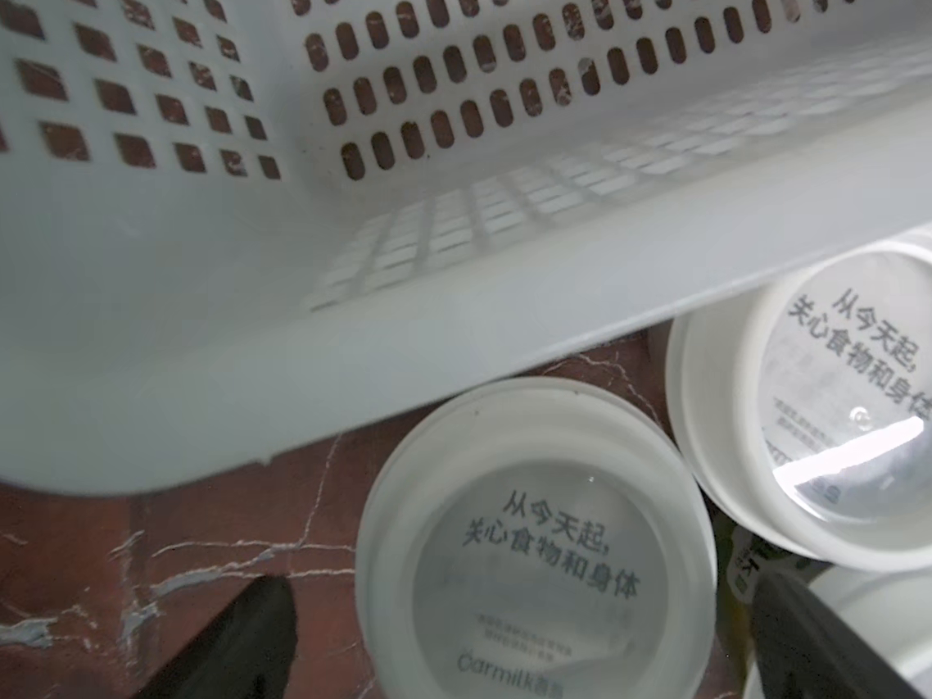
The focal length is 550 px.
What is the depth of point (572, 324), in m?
0.071
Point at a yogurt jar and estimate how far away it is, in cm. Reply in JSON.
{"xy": [536, 571], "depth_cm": 10.9}
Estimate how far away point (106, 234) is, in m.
0.097
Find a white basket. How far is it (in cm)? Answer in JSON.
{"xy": [142, 298], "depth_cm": 9.5}
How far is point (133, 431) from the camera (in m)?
0.069
